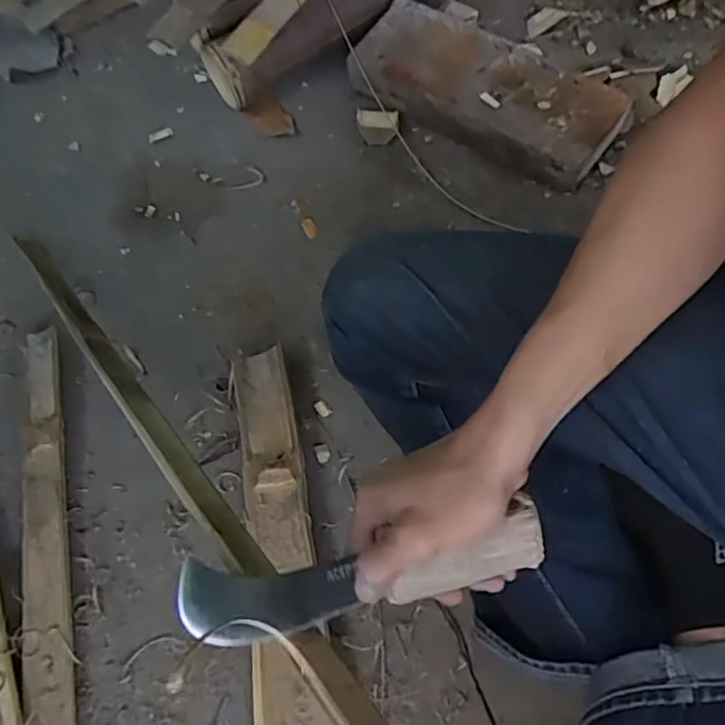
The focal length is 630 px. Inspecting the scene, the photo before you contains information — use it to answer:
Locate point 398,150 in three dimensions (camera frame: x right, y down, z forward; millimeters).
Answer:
(45, -262, 777)

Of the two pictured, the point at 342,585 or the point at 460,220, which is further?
the point at 460,220

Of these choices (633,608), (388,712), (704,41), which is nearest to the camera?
(633,608)

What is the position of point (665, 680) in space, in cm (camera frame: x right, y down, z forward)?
(20.1, 21.0, 41.7)

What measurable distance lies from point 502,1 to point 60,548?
0.849 m

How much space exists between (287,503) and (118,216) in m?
0.436

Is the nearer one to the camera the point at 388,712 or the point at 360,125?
the point at 388,712

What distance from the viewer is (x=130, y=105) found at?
854 millimetres

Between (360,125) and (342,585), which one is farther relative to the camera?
(360,125)

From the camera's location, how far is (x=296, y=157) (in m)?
0.797

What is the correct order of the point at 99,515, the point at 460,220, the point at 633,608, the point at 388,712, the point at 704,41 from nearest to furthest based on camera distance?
the point at 633,608 < the point at 388,712 < the point at 99,515 < the point at 460,220 < the point at 704,41

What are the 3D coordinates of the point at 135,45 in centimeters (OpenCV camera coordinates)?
(-31.5, -44.0, 87.7)

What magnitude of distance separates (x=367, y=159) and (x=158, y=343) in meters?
0.337

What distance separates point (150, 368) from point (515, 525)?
1.499ft

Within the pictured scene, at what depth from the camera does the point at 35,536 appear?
59.9cm

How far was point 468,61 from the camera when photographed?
0.746 m

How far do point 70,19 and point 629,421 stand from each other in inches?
38.32

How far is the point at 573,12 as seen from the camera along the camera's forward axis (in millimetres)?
837

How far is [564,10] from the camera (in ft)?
2.743

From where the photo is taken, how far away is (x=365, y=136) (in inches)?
30.77

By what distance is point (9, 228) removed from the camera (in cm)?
76.8

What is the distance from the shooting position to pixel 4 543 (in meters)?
0.608

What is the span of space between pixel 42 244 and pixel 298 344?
0.343m
